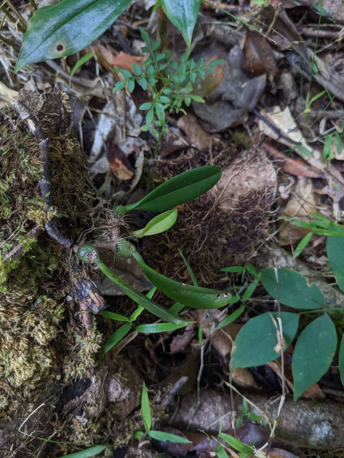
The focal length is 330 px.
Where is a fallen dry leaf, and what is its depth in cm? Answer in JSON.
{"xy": [298, 210], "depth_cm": 39.5}
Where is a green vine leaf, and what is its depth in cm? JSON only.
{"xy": [313, 353], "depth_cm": 28.9}
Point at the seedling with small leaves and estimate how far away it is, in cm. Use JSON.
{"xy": [164, 82], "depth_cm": 32.0}
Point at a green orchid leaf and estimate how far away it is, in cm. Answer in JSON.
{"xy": [184, 289], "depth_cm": 23.9}
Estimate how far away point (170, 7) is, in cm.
19.8
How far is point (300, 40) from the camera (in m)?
0.420
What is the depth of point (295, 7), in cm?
42.9
